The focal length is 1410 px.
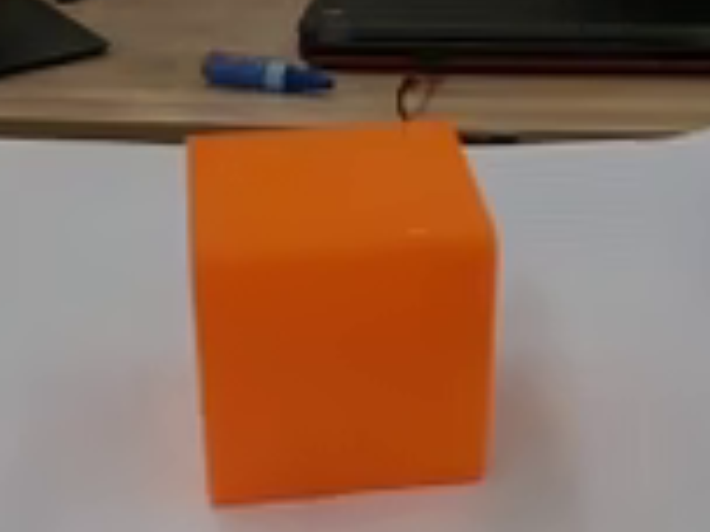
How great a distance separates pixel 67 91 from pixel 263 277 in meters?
0.983

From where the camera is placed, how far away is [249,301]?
0.226m

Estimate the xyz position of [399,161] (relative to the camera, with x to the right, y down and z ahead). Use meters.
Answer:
(0.008, -0.018, 0.250)

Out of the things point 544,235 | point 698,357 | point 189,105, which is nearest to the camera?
point 698,357

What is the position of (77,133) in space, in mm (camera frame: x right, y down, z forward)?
(-219, -105, 1129)

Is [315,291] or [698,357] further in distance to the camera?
[698,357]

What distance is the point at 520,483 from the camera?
252 millimetres

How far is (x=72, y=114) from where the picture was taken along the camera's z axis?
1134 mm

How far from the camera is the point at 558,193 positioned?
0.354 m

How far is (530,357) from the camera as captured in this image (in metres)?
0.288

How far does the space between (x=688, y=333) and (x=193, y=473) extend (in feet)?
0.355

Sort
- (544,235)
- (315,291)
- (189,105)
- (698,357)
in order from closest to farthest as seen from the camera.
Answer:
1. (315,291)
2. (698,357)
3. (544,235)
4. (189,105)

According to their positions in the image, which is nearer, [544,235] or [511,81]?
[544,235]

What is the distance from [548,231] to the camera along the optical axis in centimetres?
33.7

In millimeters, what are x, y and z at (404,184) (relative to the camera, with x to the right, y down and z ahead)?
(8, -14, 242)

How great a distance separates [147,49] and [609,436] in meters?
1.031

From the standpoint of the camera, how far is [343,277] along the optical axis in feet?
0.742

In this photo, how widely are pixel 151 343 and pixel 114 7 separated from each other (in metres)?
1.093

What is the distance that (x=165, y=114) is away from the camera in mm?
1125

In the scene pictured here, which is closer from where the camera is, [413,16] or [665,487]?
[665,487]

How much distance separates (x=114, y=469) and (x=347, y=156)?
0.235ft

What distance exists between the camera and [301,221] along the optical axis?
0.232 meters
